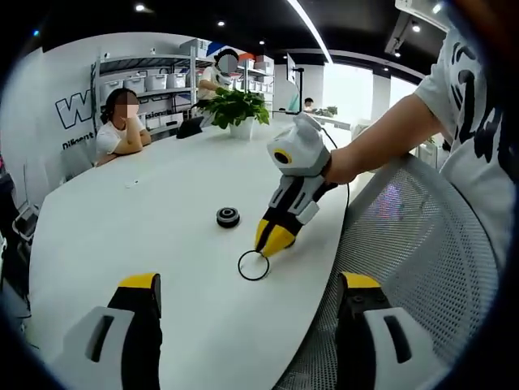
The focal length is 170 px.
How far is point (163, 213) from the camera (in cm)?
33.9
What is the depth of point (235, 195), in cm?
40.5
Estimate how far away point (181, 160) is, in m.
0.63
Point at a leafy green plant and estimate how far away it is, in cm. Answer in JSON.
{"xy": [233, 106], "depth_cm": 79.3}
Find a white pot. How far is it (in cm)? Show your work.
Position in the image: (242, 132)
Edge pixels: (230, 125), (252, 129)
Apparent size = √((252 − 230)² + (129 − 125)²) = 22 px
Actual size ≈ 12.4 cm
Distance from the camera = focal length × actual size / apparent size = 170 × 12.4 / 22 = 95.8 cm
